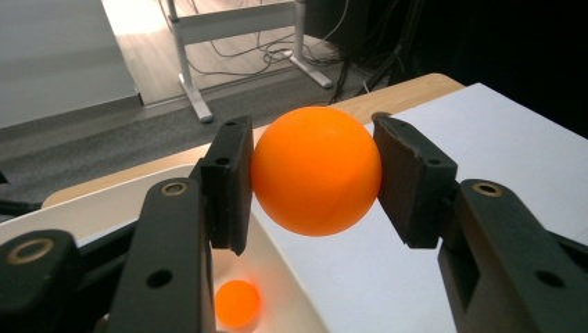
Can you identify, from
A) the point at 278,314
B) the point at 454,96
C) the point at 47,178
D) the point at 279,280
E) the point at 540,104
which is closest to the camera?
the point at 279,280

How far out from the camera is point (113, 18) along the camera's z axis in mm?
2745

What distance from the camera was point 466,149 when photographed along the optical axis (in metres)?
0.487

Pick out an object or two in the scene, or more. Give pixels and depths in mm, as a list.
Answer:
- orange ball [316,171]: 91 mm
- white bin [90,211]: 210 mm

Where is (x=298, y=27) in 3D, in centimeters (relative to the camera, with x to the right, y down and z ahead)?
(3.3, -94.1, 202.0)

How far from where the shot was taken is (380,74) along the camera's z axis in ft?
5.540

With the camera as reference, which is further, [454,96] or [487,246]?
[454,96]

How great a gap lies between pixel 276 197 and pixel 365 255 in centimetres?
27.5

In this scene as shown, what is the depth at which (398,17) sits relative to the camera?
1.695m

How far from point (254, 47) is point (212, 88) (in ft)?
2.215

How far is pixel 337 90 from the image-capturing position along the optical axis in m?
1.911

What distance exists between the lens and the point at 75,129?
1.560m

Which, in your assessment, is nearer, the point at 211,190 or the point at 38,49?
the point at 211,190

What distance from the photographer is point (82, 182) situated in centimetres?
131.3

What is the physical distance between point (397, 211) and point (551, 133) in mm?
608

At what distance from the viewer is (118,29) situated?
257.1 centimetres

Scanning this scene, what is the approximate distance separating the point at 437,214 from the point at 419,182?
1.2 centimetres

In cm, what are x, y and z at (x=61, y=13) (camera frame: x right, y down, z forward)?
(-104.0, -68.8, 133.7)
